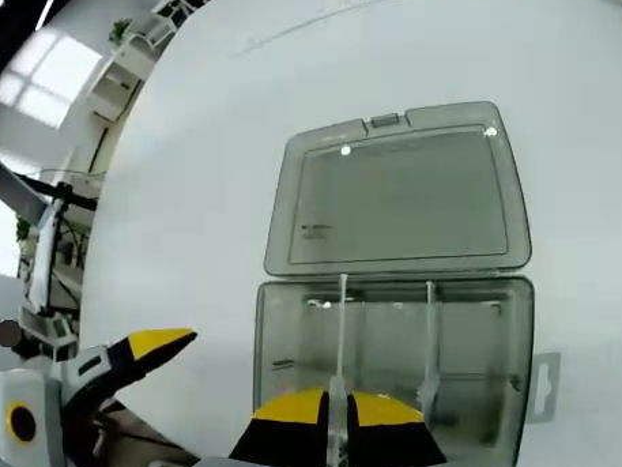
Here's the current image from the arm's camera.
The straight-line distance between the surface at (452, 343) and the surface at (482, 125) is 14.7 cm.
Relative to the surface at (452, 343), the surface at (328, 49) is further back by 14.3 cm.
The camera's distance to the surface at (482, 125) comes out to 16.0 cm.
